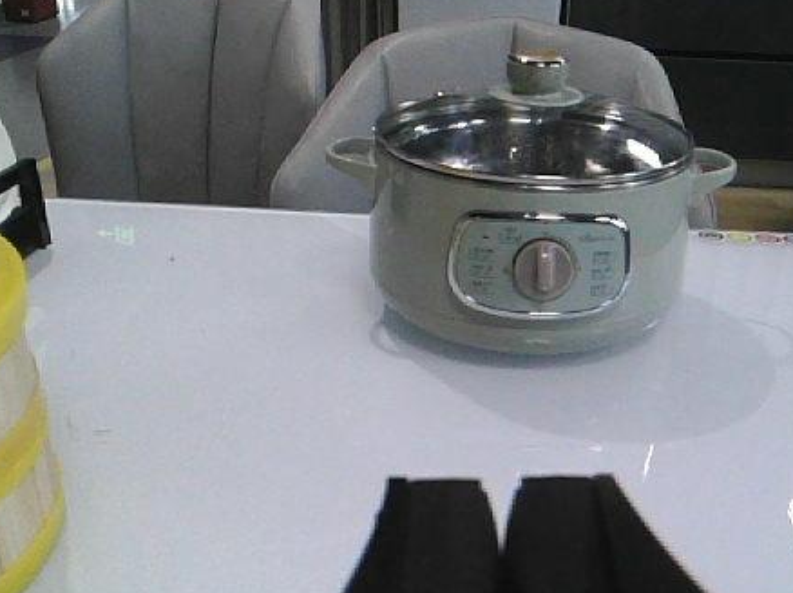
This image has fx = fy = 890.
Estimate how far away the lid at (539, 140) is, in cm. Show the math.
True span ≈ 22.9 cm
Edge pixels: (377, 128), (691, 152)
Span in the image = √((691 - 377)² + (152 - 128)²) = 315 px
Distance from the camera = focal length · true span / span in the image = 890 · 22.9 / 315 = 64.7 cm
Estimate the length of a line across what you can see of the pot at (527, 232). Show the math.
True span ≈ 18.5 cm
Edge pixels: (531, 94), (531, 353)
Span in the image = 353 - 94 = 259 px
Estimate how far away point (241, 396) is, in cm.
58.2
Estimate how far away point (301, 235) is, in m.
0.832
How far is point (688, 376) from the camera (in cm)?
63.3
